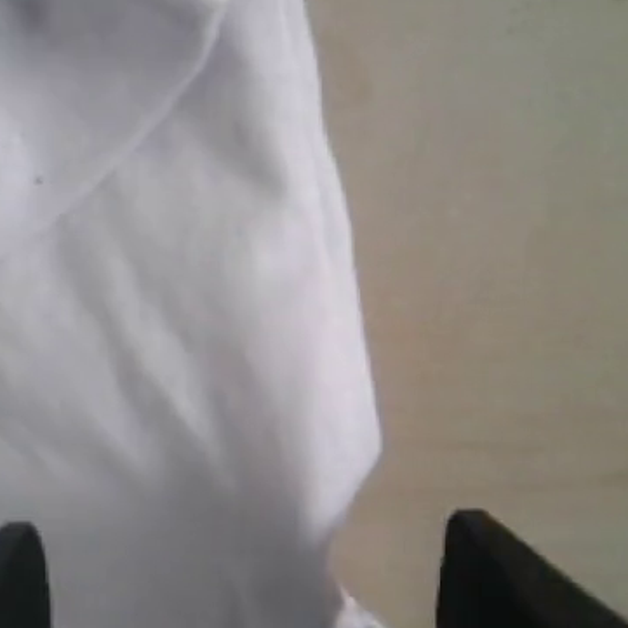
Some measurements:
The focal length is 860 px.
### whats the distance gripper tips -> the cloth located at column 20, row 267
Measure in cm. No need to be exact.
7 centimeters

